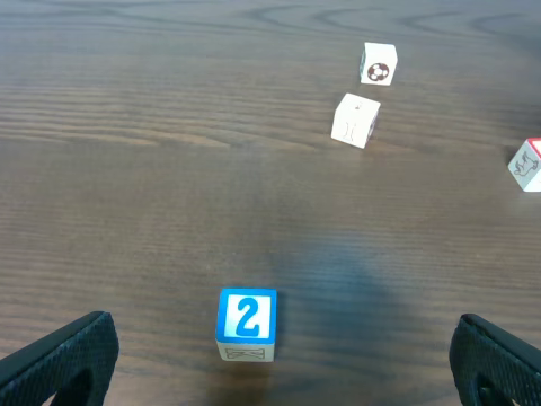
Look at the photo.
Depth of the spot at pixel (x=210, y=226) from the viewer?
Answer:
roughly 26.0 cm
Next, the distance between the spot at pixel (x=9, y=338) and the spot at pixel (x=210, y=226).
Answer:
roughly 13.2 cm
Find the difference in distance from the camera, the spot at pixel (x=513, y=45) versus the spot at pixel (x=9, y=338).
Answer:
roughly 21.9 cm
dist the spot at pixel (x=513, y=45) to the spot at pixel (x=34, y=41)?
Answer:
roughly 56.1 cm
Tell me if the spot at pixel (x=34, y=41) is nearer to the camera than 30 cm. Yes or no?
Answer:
no
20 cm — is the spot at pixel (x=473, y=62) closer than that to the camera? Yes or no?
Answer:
no
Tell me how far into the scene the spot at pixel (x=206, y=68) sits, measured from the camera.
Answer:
roughly 38.7 cm
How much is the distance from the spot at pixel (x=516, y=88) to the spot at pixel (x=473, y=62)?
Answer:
roughly 5.7 cm
